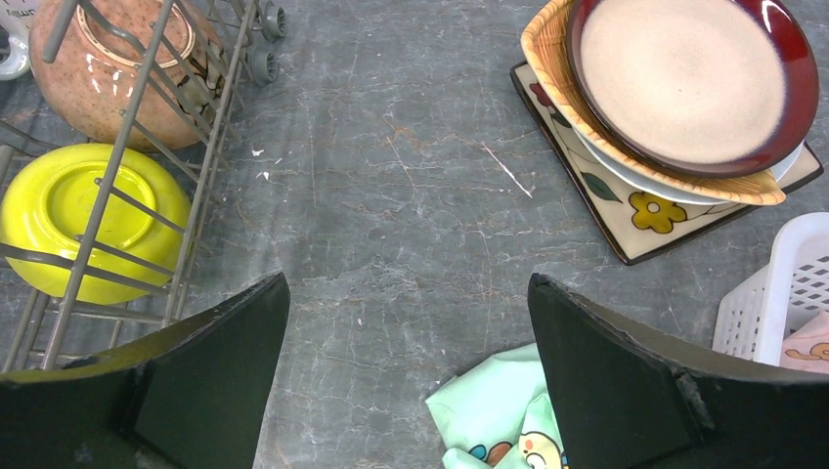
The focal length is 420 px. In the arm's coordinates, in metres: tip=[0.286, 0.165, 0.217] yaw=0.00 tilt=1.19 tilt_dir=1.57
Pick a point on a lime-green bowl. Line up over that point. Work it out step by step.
Lime-green bowl: at (53, 190)
Spot straight below the gripper: (410, 332)
Offset right in the image ≈ -0.211 m
Offset up in the image ≈ 0.071 m
Image right, in the arm's axes = (cos(yaw), sin(yaw)) = (cos(0.00), sin(0.00)) = (1.000, 0.000)
Image up, in the arm's axes = (-sin(yaw), cos(yaw)) = (0.000, 1.000)
Move = offset right × image right + offset up × image up = -0.211 × (1.000, 0.000) + 0.071 × (0.000, 1.000) = (-0.211, 0.071) m
Goal = tip + move = (0.286, 0.165) + (-0.211, 0.071) = (0.075, 0.236) m
Length of the move = √((-0.211)² + 0.071²) = 0.223 m
Lined up to begin with (within 0.02 m)? 0.223 ≥ 0.02, so no
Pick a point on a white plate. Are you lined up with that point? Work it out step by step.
White plate: at (643, 183)
Spot straight below the gripper: (410, 332)
Offset right in the image ≈ 0.183 m
Offset up in the image ≈ 0.109 m
Image right, in the arm's axes = (cos(yaw), sin(yaw)) = (cos(0.00), sin(0.00)) = (1.000, 0.000)
Image up, in the arm's axes = (-sin(yaw), cos(yaw)) = (0.000, 1.000)
Move = offset right × image right + offset up × image up = 0.183 × (1.000, 0.000) + 0.109 × (0.000, 1.000) = (0.183, 0.109) m
Goal = tip + move = (0.286, 0.165) + (0.183, 0.109) = (0.469, 0.274) m
Length of the move = √(0.183² + 0.109²) = 0.213 m
Lined up (within 0.02 m)? 0.213 ≥ 0.02, so no
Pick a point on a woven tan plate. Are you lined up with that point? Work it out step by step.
Woven tan plate: at (752, 190)
Spot straight below the gripper: (410, 332)
Offset right in the image ≈ 0.253 m
Offset up in the image ≈ 0.096 m
Image right, in the arm's axes = (cos(yaw), sin(yaw)) = (cos(0.00), sin(0.00)) = (1.000, 0.000)
Image up, in the arm's axes = (-sin(yaw), cos(yaw)) = (0.000, 1.000)
Move = offset right × image right + offset up × image up = 0.253 × (1.000, 0.000) + 0.096 × (0.000, 1.000) = (0.253, 0.096) m
Goal = tip + move = (0.286, 0.165) + (0.253, 0.096) = (0.539, 0.261) m
Length of the move = √(0.253² + 0.096²) = 0.271 m
Lined up (within 0.02 m)? 0.271 ≥ 0.02, so no
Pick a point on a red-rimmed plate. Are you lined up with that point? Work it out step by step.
Red-rimmed plate: at (720, 51)
Spot straight below the gripper: (410, 332)
Offset right in the image ≈ 0.256 m
Offset up in the image ≈ 0.219 m
Image right, in the arm's axes = (cos(yaw), sin(yaw)) = (cos(0.00), sin(0.00)) = (1.000, 0.000)
Image up, in the arm's axes = (-sin(yaw), cos(yaw)) = (0.000, 1.000)
Move = offset right × image right + offset up × image up = 0.256 × (1.000, 0.000) + 0.219 × (0.000, 1.000) = (0.256, 0.219) m
Goal = tip + move = (0.286, 0.165) + (0.256, 0.219) = (0.542, 0.384) m
Length of the move = √(0.256² + 0.219²) = 0.337 m
Lined up (within 0.02 m)? 0.337 ≥ 0.02, so no
